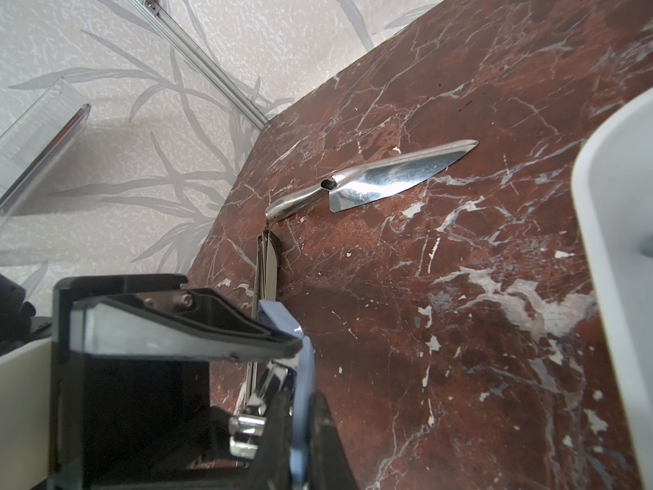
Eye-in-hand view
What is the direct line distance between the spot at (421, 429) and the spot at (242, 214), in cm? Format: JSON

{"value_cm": 49.4}

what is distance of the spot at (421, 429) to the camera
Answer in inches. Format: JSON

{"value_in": 7.5}

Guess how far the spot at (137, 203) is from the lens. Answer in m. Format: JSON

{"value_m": 0.615}

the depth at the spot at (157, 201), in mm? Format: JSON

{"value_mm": 646}

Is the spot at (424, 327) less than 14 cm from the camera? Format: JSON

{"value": false}

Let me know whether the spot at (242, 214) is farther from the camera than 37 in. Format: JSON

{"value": false}

